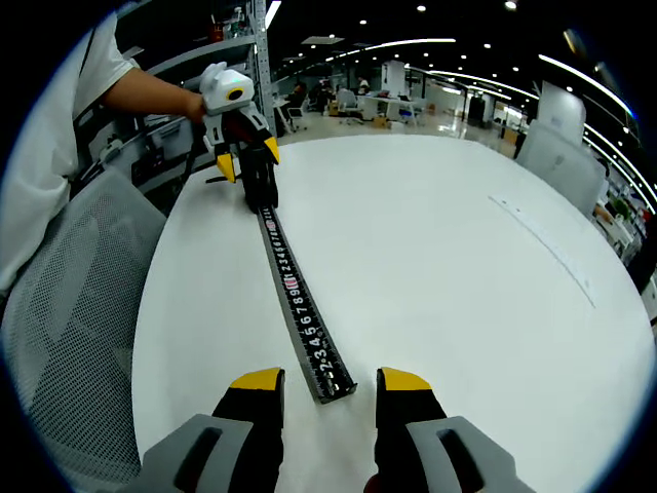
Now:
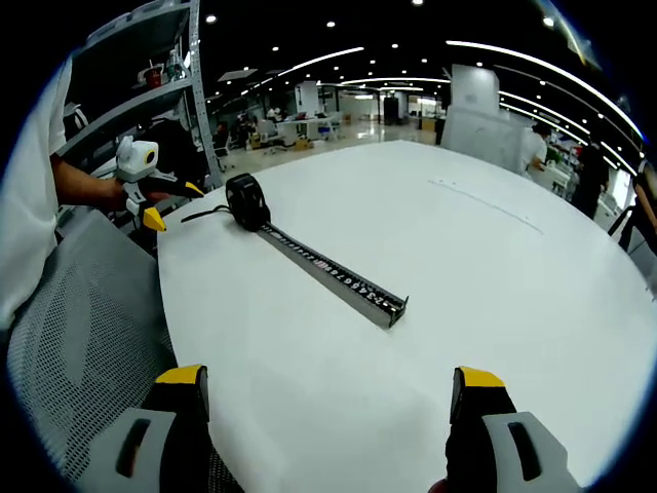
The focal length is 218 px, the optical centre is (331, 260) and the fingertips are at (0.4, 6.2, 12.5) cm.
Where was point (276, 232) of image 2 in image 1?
[273, 221]
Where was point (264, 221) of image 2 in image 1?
[268, 204]
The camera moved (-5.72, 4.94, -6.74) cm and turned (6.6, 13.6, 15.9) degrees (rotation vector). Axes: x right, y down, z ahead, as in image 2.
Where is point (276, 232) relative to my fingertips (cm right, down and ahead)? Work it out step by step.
In image 1: (273, 221)
Lens distortion: small
Corrected for the turn = (273, 221) rotated by (-6.6, -13.6, -15.9) degrees = (208, 270)
Disparity in x = 208 - 276 = -68 px
Pixels from centre = 208 - 331 = -123 px
Depth = (focal length * move right - pixels from centre * move ahead) / disparity = (218 * (-5.72) - (-123) * (-6.74)) / (-68) = (-1246.96 - 829.02) / (-68) = -2075.98 / (-68) = 30.5 cm
Right of the camera ~ -7.9 cm
Down from the camera ~ -4.0 cm
From the fingertips = (right, down, depth) - fingertips = (-7.9, -4.0, 30.5) - (0.4, 6.2, 12.5) = (-8.3, -10.2, 18.0) cm
Between the fingers? no
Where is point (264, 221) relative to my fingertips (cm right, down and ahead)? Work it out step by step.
In image 1: (268, 204)
Lens distortion: small
Corrected for the turn = (268, 204) rotated by (-6.6, -13.6, -15.9) degrees = (198, 254)
Disparity in x = 198 - 264 = -66 px
Pixels from centre = 198 - 331 = -133 px
Depth = (focal length * move right - pixels from centre * move ahead) / disparity = (218 * (-5.72) - (-133) * (-6.74)) / (-66) = (-1246.96 - 896.42) / (-66) = -2143.38 / (-66) = 32.5 cm
Right of the camera ~ -10.5 cm
Down from the camera ~ -6.1 cm
From the fingertips = (right, down, depth) - fingertips = (-10.5, -6.1, 32.5) - (0.4, 6.2, 12.5) = (-10.9, -12.3, 20.0) cm
Between the fingers? no
